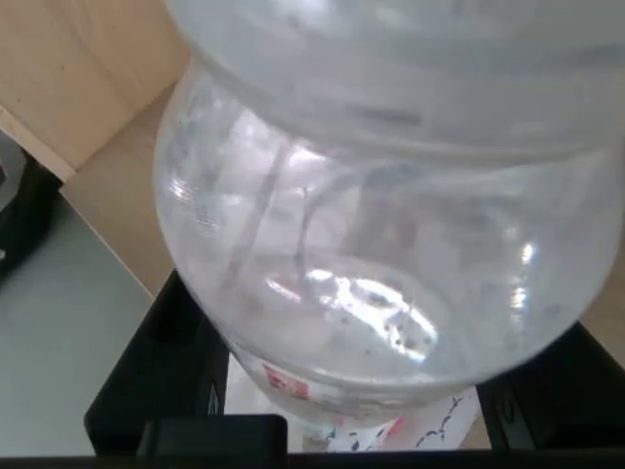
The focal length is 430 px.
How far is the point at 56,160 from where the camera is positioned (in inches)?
21.54

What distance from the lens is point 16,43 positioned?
0.457 m

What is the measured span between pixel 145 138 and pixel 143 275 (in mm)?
220

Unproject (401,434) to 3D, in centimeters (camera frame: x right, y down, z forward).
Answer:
(5.4, 12.0, 25.8)

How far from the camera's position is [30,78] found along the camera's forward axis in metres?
0.482

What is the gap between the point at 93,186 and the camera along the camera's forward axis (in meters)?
0.540

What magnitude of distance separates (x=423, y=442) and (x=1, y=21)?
0.562 meters

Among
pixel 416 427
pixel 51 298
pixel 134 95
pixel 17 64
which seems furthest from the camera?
pixel 51 298

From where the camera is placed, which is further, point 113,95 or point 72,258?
point 72,258

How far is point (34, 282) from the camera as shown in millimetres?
1437

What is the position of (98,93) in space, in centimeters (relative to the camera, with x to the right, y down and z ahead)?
(-27.7, -18.3, 54.0)

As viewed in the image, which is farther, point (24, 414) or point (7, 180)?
point (7, 180)

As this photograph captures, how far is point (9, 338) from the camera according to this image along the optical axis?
1318mm

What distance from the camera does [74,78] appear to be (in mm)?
513

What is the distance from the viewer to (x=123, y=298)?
133.4 cm

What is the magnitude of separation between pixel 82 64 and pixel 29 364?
110.5 cm

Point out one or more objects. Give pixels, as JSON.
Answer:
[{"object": "bottle", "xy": [393, 261]}]

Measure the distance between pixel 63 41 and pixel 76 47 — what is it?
0.050 feet
